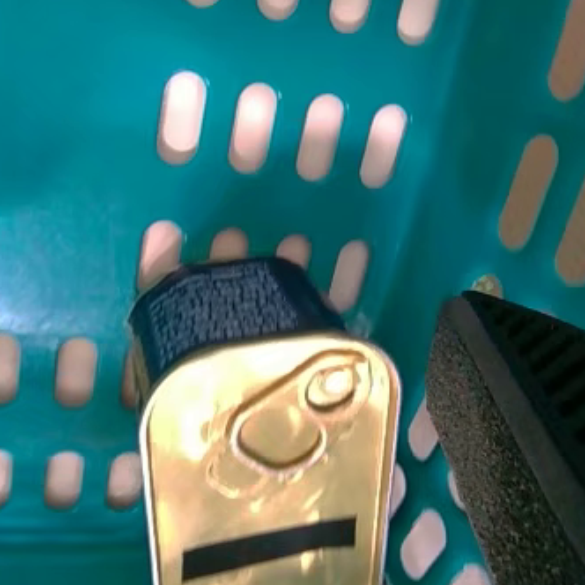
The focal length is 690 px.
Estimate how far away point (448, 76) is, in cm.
17.5
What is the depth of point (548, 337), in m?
0.098
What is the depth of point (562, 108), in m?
0.143
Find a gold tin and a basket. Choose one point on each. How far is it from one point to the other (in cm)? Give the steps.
Gold tin: pixel (268, 434), depth ≈ 14.8 cm
Basket: pixel (2, 78), depth ≈ 15.6 cm
Offset in the image plane ≈ 9.9 cm
Depth offset = 15.6 - 14.8 = 0.8 cm
Straight-line distance = √(offset in the image plane² + depth offset²) = √(9.9² + 0.8²) = 9.9 cm
